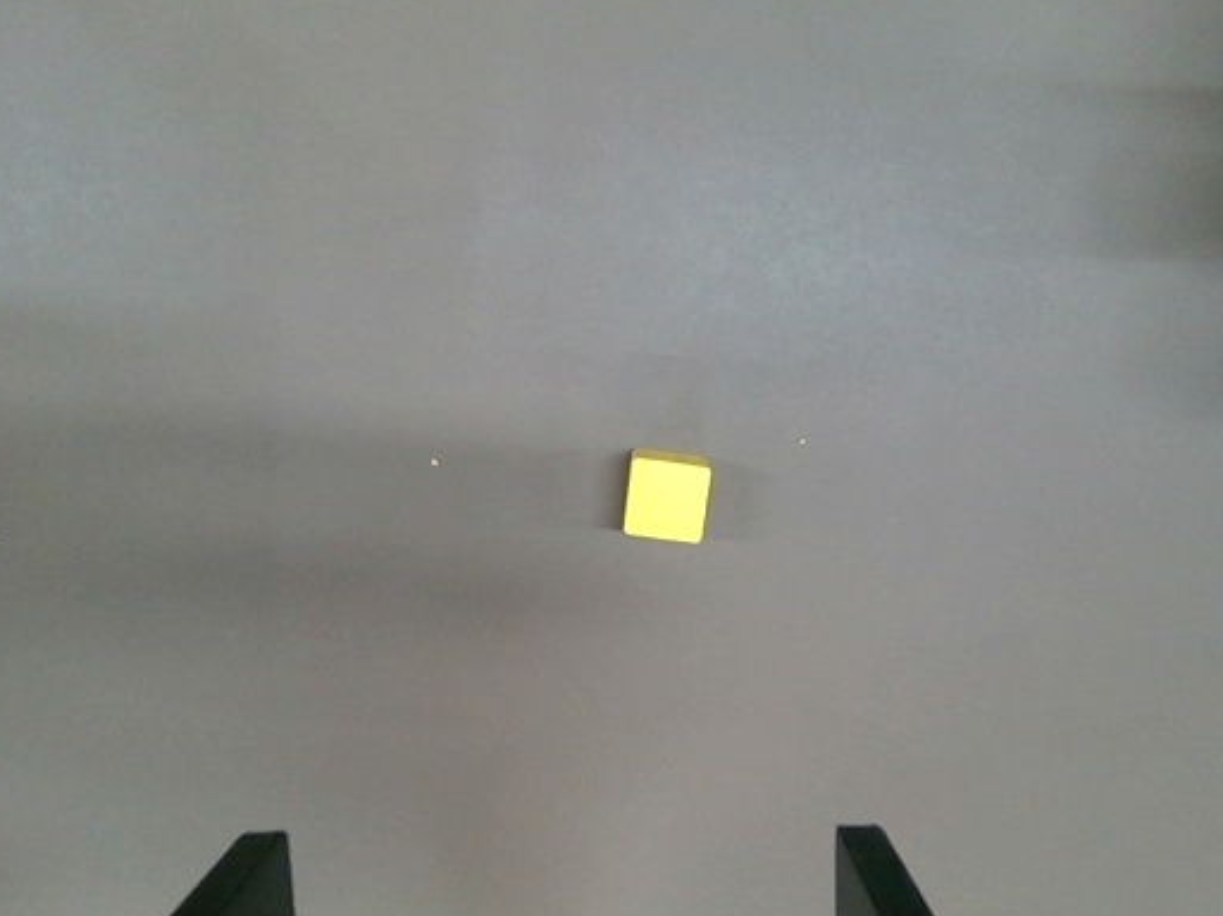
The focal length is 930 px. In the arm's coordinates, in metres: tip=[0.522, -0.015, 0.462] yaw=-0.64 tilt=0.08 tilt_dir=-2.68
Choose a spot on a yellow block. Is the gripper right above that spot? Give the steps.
Yellow block: pixel (671, 483)
Going straight down, the gripper lands at: (626, 472)
Error right in the picture: about 0.029 m
Error up in the picture: about 0.000 m
Picture right, in the arm's axes = (cos(yaw), sin(yaw)) = (cos(-0.64), sin(-0.64)) = (0.802, -0.597)
Picture up, in the arm's axes = (-sin(yaw), cos(yaw)) = (0.597, 0.802)
Move = error right * picture right + error up * picture up = 0.029 * (0.802, -0.597) + 0.000 * (0.597, 0.802) = (0.023, -0.017) m
Goal = tip + move = (0.522, -0.015) + (0.023, -0.017) = (0.545, -0.032) m
Length of the move = sqrt(0.023^2 + (-0.017)^2) = 0.029 m
Lined up (within 0.02 m)? 0.029 >= 0.02, so no
